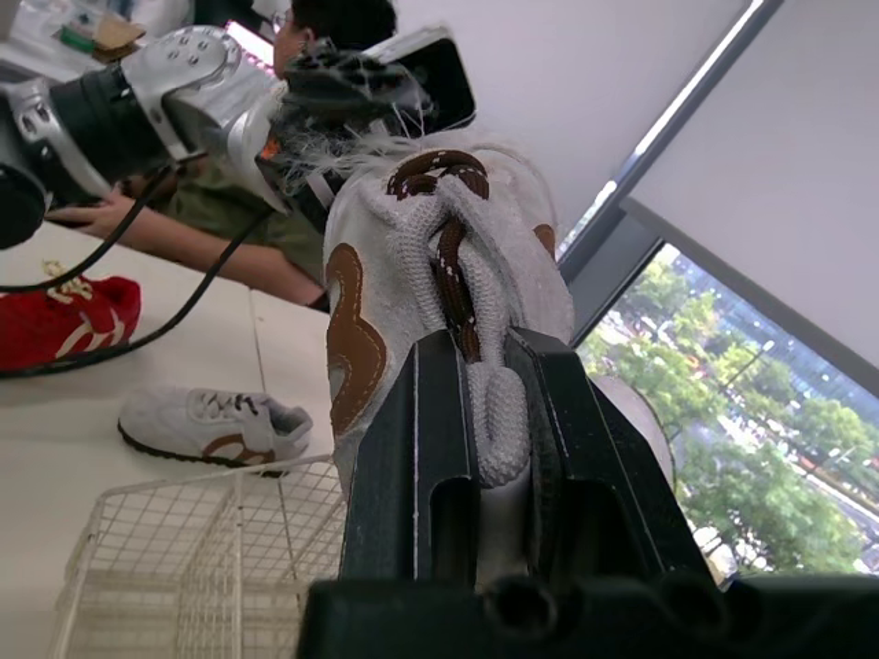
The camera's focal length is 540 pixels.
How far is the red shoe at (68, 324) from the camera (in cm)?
43.7
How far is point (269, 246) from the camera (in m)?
0.881
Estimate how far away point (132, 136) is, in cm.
29.2
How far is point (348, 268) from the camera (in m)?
0.120
